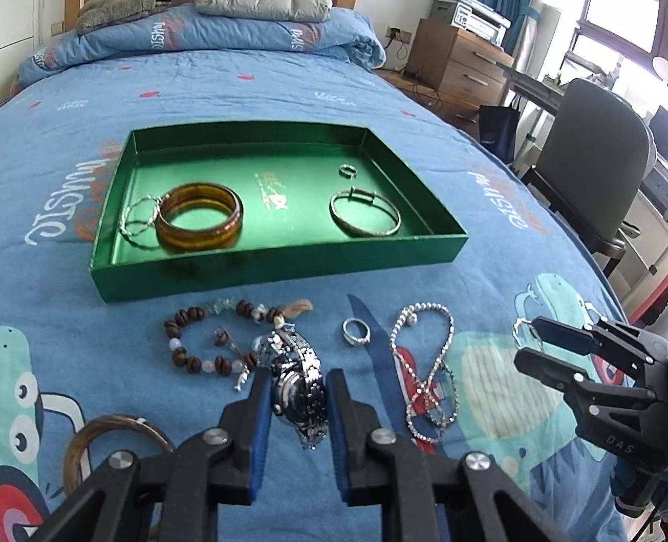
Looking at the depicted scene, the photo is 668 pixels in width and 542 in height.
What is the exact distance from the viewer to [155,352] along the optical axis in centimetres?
16.3

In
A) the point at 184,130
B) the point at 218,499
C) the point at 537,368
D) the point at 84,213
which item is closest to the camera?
the point at 218,499

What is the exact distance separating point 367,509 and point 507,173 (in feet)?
2.17

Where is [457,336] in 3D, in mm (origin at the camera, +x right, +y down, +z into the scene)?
(98, 49, 230)

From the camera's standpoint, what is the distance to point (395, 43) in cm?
154.0

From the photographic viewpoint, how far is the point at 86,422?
123 mm

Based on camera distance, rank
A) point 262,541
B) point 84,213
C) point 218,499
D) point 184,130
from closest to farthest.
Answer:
1. point 218,499
2. point 262,541
3. point 84,213
4. point 184,130

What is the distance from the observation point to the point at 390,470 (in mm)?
67

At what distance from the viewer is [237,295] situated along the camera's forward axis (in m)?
0.20

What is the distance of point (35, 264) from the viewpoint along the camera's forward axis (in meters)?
0.17

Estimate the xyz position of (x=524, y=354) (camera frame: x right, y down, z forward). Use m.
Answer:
(0.127, 0.051, 0.174)

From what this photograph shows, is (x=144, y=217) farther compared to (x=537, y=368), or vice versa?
(x=144, y=217)

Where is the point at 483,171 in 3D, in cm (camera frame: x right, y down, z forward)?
(28.1, -18.7, 51.7)

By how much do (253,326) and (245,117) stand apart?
374 mm

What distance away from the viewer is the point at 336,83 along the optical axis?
75.7 cm

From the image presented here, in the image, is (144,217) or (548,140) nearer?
(144,217)

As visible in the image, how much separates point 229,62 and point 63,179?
2.378 ft

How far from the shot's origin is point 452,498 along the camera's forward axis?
0.06 meters

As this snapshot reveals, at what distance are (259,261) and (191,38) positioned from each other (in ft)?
3.90

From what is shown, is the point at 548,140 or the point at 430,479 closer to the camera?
the point at 430,479

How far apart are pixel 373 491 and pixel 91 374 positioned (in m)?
0.17

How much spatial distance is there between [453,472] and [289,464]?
11.1cm

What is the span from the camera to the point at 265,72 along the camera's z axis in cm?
70.0
